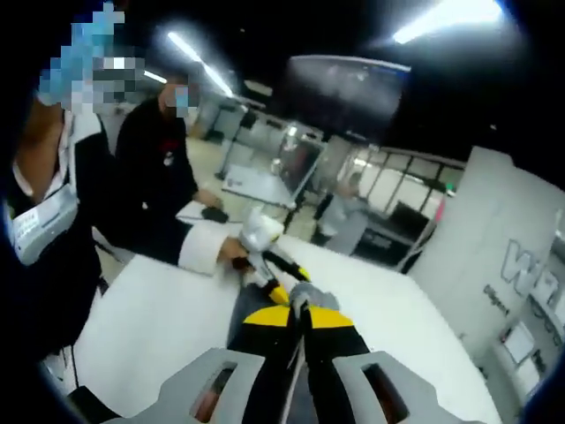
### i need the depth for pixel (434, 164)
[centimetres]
309.0 centimetres

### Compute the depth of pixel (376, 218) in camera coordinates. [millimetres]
2343 millimetres

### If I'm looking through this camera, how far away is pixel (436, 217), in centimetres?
208.2 centimetres

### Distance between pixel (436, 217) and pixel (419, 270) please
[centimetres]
79.3 centimetres

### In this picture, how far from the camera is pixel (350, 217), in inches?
94.5 inches

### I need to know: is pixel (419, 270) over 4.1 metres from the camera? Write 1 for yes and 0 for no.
0

